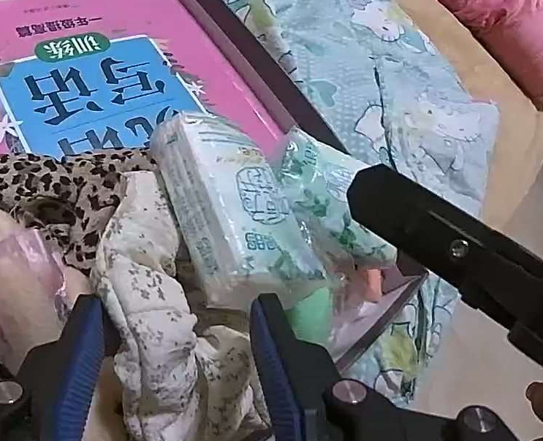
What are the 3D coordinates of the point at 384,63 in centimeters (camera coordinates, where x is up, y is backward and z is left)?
(14.8, -40.8, -11.4)

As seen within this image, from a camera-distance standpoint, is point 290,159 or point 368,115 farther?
point 368,115

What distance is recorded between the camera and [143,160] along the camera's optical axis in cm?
18.1

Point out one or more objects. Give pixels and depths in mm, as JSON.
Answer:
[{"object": "floral cloth", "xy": [164, 339], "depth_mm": 121}]

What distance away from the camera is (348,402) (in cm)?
7.7

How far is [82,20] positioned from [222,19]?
0.101 meters

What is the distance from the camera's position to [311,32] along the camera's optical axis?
380 mm

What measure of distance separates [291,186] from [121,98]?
0.377ft

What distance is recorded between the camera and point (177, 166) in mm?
162

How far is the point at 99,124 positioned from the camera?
23.1 cm

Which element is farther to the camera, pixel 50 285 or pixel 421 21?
pixel 421 21

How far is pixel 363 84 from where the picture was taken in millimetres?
375

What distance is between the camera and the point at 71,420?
7.6cm

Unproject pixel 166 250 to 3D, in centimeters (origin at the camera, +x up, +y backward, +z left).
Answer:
(-1.0, -14.8, 3.5)

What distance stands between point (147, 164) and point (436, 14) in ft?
1.867

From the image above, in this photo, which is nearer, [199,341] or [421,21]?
[199,341]

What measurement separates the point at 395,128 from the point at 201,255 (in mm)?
266

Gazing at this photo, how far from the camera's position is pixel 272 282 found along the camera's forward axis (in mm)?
159
